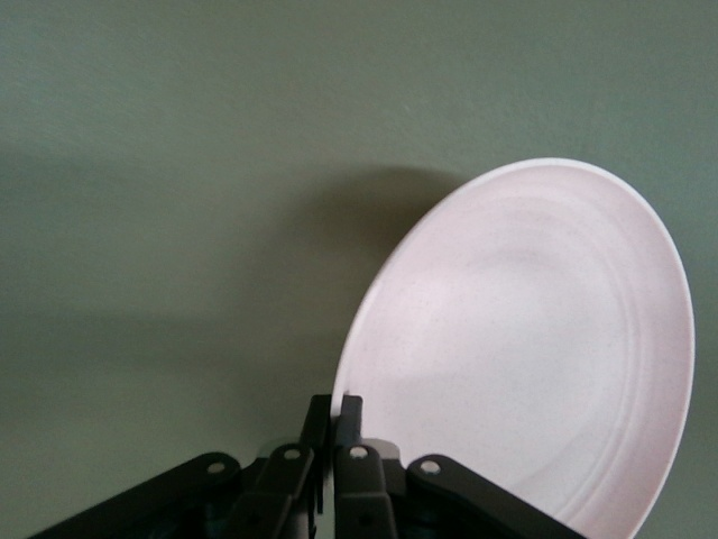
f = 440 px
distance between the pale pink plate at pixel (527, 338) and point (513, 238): 2 inches.
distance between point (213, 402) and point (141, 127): 6 inches.
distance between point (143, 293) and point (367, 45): 7 inches.
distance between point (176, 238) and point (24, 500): 7 inches.
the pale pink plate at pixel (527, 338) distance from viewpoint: 8 inches.
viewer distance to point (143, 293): 9 inches.
